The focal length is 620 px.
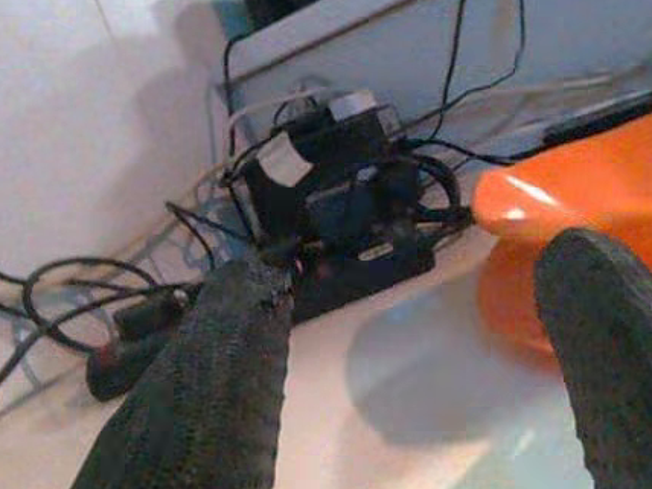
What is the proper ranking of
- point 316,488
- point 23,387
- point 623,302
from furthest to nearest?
point 23,387
point 316,488
point 623,302

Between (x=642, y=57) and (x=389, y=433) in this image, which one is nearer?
(x=389, y=433)

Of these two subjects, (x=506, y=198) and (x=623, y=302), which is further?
(x=506, y=198)

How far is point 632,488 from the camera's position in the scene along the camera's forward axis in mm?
69

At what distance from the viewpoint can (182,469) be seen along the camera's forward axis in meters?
0.06

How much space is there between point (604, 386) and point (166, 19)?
0.74m

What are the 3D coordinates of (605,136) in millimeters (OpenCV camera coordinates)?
(151, -59, 318)

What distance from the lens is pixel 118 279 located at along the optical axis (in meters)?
0.57

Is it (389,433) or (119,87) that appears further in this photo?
(119,87)

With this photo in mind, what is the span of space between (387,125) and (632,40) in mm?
242

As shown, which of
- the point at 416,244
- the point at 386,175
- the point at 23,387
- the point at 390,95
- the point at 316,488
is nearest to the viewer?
the point at 316,488

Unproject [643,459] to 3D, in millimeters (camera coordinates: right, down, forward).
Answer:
(36, 24, 66)

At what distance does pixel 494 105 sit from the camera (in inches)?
24.08

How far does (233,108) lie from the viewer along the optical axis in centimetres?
78.0

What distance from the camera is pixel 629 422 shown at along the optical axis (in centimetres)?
7.0

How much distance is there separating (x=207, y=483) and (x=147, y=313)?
38.9cm

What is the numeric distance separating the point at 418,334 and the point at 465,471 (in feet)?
0.42

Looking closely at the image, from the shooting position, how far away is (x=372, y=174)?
587mm

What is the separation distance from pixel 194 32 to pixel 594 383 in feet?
2.48

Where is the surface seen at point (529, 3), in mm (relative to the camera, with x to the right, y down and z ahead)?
(193, -229, 561)

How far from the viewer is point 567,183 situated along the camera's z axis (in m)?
0.30

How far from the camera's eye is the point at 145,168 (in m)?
0.65

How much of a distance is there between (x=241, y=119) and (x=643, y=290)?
28.34 inches
